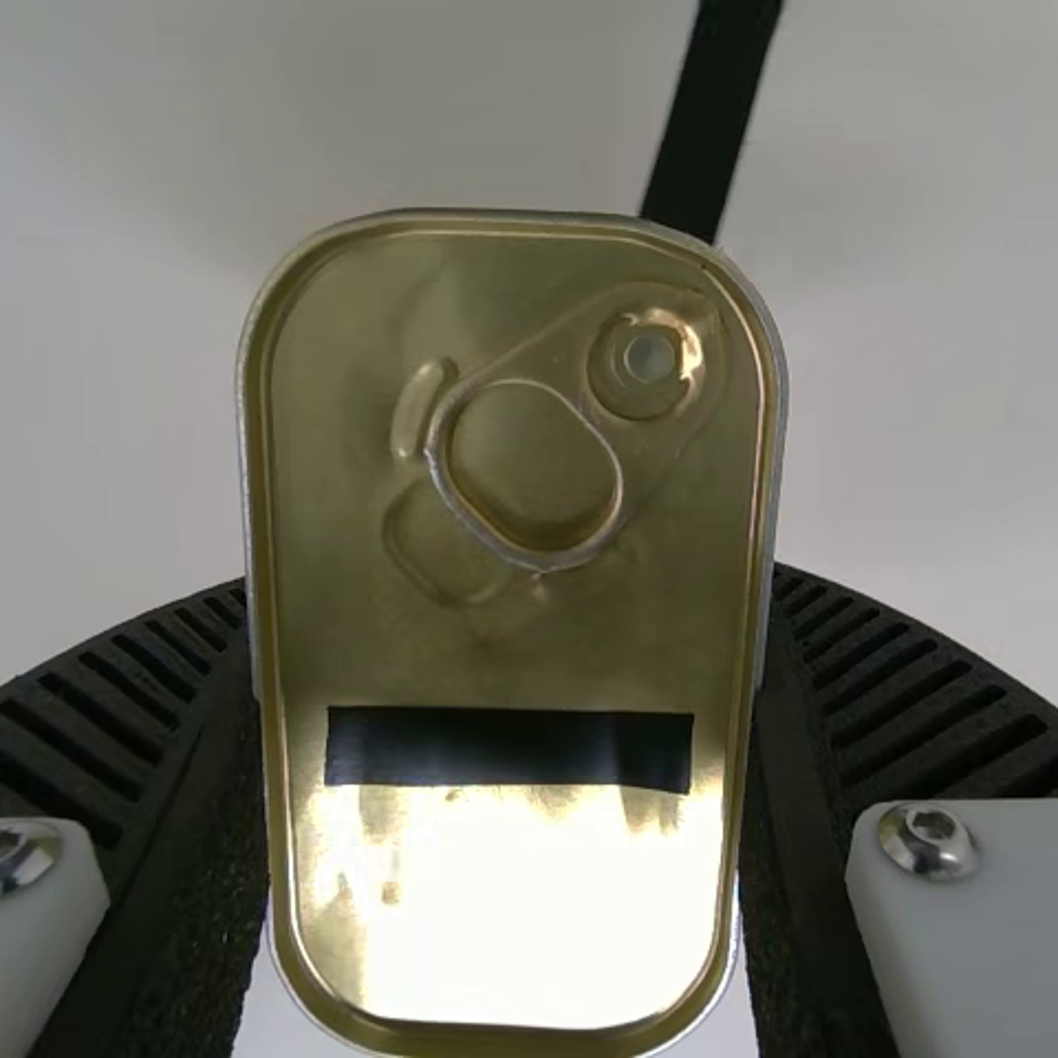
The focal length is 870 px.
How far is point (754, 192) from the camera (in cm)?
20.5
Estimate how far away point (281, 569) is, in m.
0.088
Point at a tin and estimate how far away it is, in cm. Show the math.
Location: (512, 640)
Endpoints: (254, 633), (763, 633)
Size in the image = 763 - 254 = 509 px
Actual size ~ 5.3 cm
Distance from the camera = focal length * actual size / size in the image = 870 * 5.3 / 509 = 9.1 cm
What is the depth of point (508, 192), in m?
0.201
